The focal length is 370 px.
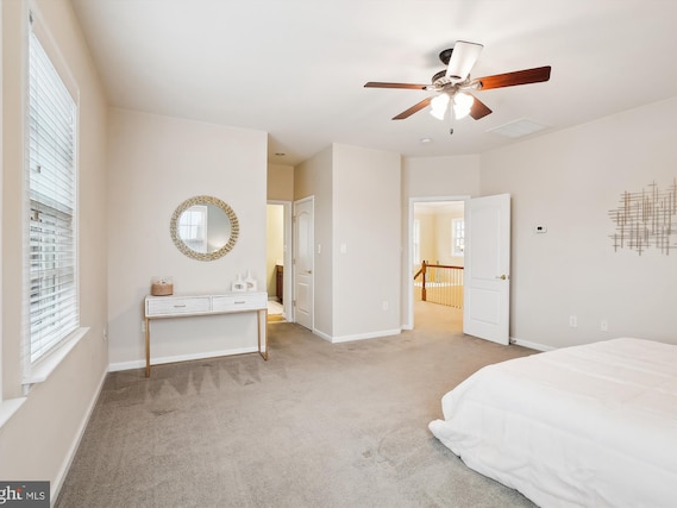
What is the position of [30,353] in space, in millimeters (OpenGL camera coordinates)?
(-1245, -404, -1519)

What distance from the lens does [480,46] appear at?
6.93ft

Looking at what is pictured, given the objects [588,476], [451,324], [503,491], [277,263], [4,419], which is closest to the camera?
[4,419]

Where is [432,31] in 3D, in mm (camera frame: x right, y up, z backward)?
(603, 1423, -2330)

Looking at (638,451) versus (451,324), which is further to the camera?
(451,324)

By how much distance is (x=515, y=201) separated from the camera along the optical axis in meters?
4.77

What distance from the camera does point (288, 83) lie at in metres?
3.11

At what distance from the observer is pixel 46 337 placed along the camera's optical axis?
1.83m

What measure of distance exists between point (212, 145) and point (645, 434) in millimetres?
4235

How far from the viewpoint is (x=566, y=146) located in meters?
4.12

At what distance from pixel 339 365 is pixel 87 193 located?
272cm

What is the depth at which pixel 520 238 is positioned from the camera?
4735 mm

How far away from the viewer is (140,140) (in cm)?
382

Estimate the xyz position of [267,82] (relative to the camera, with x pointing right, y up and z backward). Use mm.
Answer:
(-597, 1441, -3102)

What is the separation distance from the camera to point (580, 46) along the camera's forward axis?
2473mm

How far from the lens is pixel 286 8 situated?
217 centimetres

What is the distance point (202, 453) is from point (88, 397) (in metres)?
1.09

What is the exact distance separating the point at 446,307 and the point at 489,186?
3407mm

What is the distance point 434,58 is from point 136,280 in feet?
11.3

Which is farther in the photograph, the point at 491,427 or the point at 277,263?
the point at 277,263

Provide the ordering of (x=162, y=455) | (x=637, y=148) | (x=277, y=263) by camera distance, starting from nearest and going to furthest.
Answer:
(x=162, y=455) < (x=637, y=148) < (x=277, y=263)

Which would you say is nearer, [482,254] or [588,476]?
[588,476]

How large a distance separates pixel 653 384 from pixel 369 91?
2.83 metres
